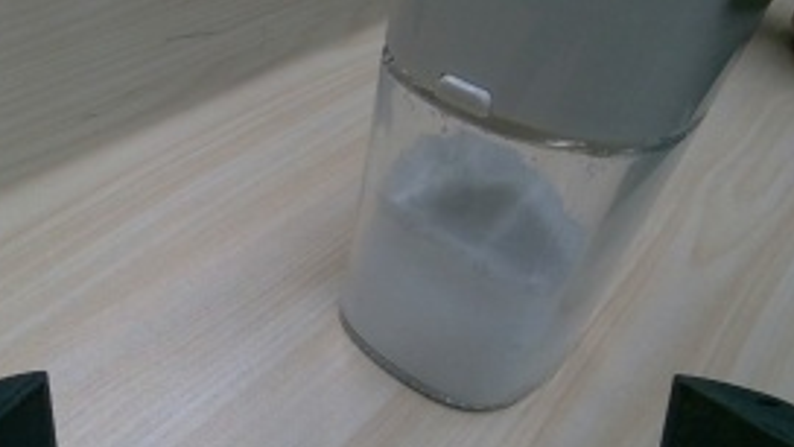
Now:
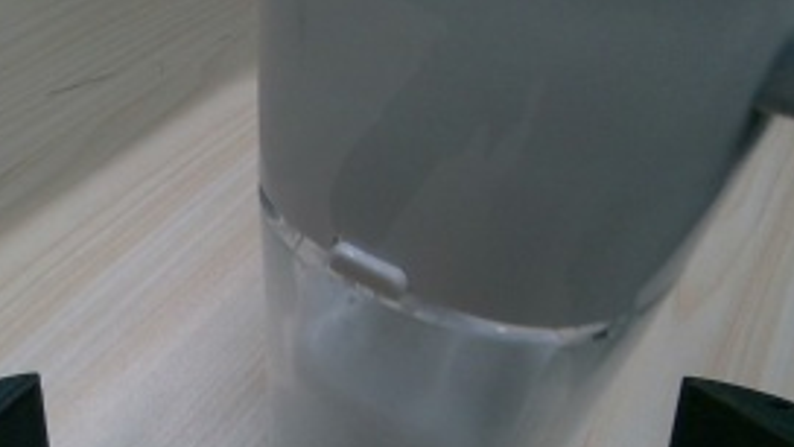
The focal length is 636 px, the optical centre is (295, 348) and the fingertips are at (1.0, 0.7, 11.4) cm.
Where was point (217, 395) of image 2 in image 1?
[300, 268]
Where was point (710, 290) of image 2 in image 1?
[725, 250]
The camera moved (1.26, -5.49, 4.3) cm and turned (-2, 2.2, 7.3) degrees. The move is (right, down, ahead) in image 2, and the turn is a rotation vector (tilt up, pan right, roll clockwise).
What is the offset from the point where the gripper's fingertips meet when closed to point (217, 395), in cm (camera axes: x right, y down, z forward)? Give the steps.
Match in image 1: (300, 268)
Lens distortion: small
With the camera's turn undone = (300, 268) rotated by (2, -2.2, -7.3) degrees = (264, 247)
Disparity in y = 247 - 395 = -148 px
Pixels from centre = 247 - 348 = -101 px
Depth = (focal length × move down - pixels from centre × move ahead) / disparity = (636 × (-5.49) - (-101) × 4.3) / (-148) = (-3491.64 - (-434.3)) / (-148) = -3057.34 / (-148) = 20.7 cm
Right of the camera = (x - centre x) × depth / focal length = (217 - 295) × 20.7 / 636 = -2.5 cm
Down from the camera = (y - centre y) × depth / focal length = (395 - 348) × 20.7 / 636 = 1.5 cm
Offset = (right, down, depth) - fingertips = (-2.5, 1.5, 20.7) - (1.0, 0.7, 11.4) = (-3.5, 0.8, 9.3) cm
Between the fingers? no
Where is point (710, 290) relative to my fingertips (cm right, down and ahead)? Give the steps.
Match in image 1: (725, 250)
Lens distortion: small
With the camera's turn undone = (725, 250) rotated by (2, -2.2, -7.3) degrees = (676, 178)
Disparity in y = 178 - 290 = -112 px
Pixels from centre = 178 - 348 = -170 px
Depth = (focal length × move down - pixels from centre × move ahead) / disparity = (636 × (-5.49) - (-170) × 4.3) / (-112) = (-3491.64 - (-731)) / (-112) = -2760.64 / (-112) = 24.6 cm
Right of the camera ≈ 16.2 cm
Down from the camera ≈ -2.3 cm
Offset = (right, down, depth) - fingertips = (16.2, -2.3, 24.6) - (1.0, 0.7, 11.4) = (15.2, -3.0, 13.2) cm
Between the fingers? no
